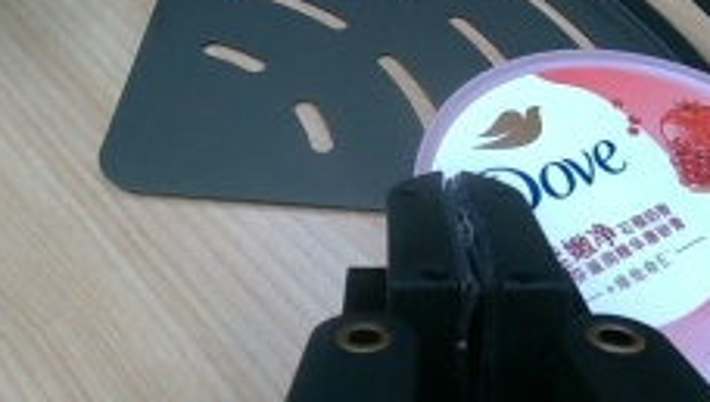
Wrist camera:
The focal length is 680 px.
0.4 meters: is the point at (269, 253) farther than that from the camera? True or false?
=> False
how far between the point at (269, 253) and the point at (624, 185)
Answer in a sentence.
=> They're about 0.106 meters apart.
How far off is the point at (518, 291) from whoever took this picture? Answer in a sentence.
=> The camera is 0.077 meters from the point at (518, 291).
